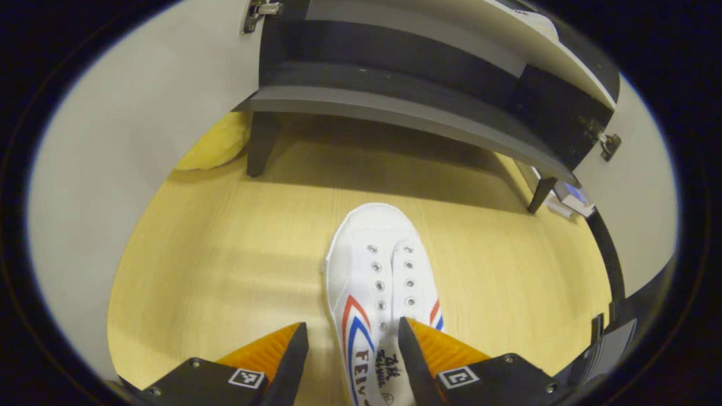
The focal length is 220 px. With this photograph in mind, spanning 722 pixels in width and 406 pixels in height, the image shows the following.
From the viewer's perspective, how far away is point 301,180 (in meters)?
0.269

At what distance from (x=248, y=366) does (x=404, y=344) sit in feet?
0.313

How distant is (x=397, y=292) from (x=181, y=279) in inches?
8.57

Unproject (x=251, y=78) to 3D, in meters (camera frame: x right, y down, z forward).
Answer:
(-0.093, -0.127, 0.144)

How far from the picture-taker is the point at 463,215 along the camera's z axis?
275 mm

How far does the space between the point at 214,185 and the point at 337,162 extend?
17.4 centimetres

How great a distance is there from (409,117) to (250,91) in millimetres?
143

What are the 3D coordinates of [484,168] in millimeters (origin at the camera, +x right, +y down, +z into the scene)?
(239, -80, 371)

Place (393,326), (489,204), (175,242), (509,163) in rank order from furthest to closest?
1. (509,163)
2. (489,204)
3. (175,242)
4. (393,326)

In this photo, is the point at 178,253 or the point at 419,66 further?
the point at 419,66

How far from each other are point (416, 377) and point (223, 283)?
0.191m

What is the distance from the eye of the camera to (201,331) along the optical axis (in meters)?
0.130

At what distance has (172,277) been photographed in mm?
156

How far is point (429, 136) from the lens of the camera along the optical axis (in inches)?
15.53

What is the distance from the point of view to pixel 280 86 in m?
0.179

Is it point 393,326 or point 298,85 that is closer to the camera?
point 393,326

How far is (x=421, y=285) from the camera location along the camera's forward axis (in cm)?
15.5

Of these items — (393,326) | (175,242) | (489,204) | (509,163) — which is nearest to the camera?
(393,326)

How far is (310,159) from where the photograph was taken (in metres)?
0.296

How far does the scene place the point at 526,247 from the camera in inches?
10.31

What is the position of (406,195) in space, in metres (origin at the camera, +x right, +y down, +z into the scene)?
(0.059, -0.012, 0.280)

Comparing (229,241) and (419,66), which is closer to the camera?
(229,241)

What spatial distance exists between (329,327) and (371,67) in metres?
0.420
